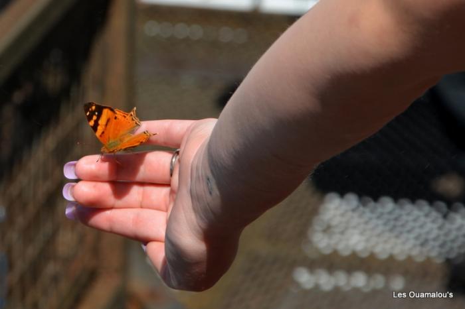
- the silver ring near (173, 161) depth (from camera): 0.777 metres
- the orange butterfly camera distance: 0.767 metres
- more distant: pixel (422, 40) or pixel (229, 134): pixel (229, 134)
